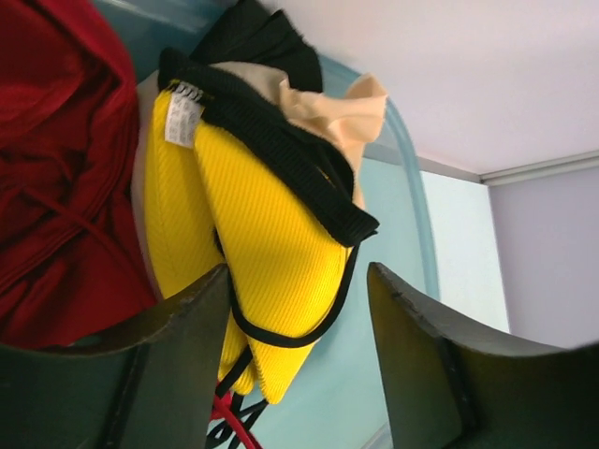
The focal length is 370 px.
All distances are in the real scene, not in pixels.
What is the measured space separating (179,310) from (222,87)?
4.08 inches

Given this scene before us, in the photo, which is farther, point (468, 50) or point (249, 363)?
point (468, 50)

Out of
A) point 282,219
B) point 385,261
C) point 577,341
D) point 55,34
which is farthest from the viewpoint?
point 577,341

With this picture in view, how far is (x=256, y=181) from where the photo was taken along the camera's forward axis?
0.160 meters

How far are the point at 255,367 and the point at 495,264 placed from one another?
2.438 ft

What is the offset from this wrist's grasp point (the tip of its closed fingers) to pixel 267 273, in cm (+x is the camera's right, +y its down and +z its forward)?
(-1.3, 0.3, 1.0)

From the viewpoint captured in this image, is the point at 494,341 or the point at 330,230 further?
the point at 330,230

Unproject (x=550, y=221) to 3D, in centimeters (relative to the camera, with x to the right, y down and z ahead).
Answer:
(51.9, -1.0, 76.3)

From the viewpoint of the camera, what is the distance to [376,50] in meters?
0.240

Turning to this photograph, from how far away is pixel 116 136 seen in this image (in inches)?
6.65

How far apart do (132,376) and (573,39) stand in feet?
1.093

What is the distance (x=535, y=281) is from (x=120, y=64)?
0.875 metres

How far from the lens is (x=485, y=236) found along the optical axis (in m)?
0.750

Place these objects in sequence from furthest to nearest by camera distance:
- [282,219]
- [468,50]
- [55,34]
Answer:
[468,50] > [282,219] > [55,34]

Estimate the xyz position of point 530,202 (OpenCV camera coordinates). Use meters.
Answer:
(0.490, -0.051, 0.785)

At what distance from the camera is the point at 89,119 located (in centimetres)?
16.2

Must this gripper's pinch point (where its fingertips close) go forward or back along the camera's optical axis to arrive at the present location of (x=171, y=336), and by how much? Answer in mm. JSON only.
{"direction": "back", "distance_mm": 66}

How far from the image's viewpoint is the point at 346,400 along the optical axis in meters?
0.324

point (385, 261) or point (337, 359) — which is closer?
point (337, 359)

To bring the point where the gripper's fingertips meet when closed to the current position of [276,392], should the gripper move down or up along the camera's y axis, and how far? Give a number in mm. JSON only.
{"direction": "down", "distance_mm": 60}

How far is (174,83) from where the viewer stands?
0.155 m

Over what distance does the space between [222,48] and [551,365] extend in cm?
17.8

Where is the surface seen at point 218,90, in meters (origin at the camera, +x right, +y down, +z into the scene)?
(-0.036, -0.059, 0.159)

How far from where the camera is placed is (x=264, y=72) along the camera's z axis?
0.625 ft

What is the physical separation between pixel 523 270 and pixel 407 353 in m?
0.835

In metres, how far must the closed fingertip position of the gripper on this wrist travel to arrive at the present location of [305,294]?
0.022

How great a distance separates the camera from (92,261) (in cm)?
15.8
